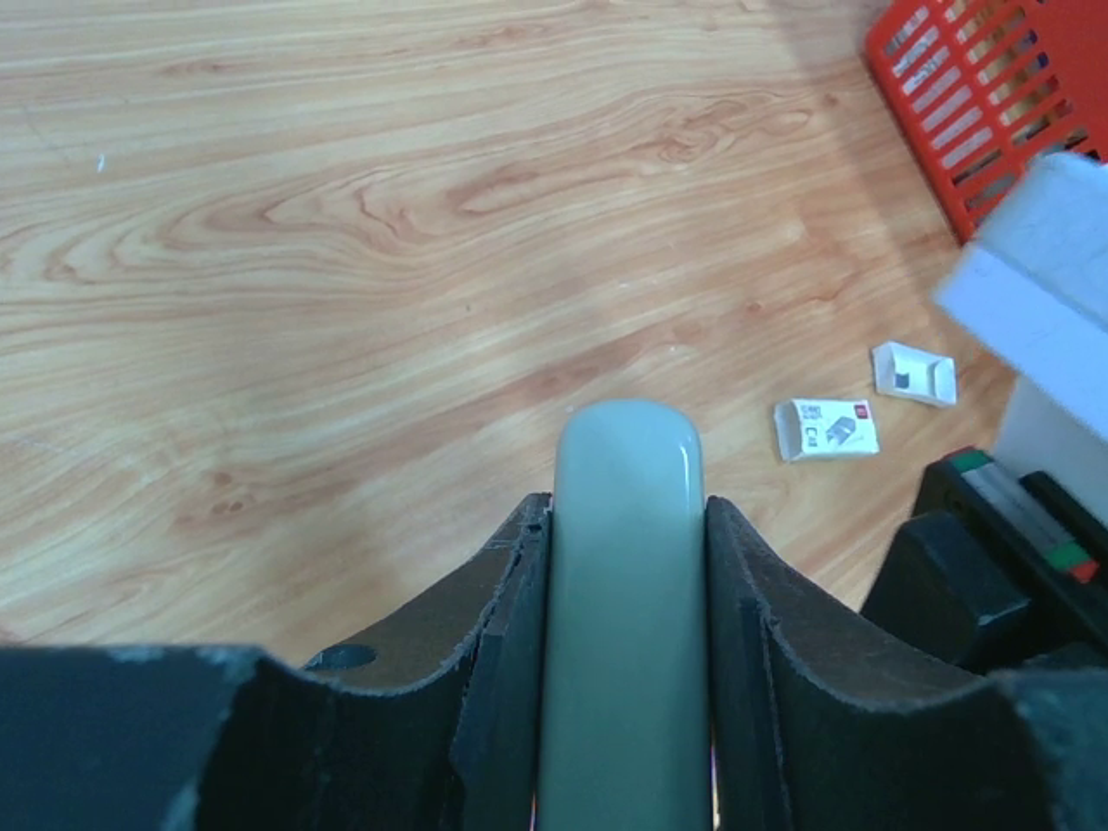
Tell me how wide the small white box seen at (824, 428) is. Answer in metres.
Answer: ~0.031 metres
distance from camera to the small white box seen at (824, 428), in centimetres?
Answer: ~39.7 centimetres
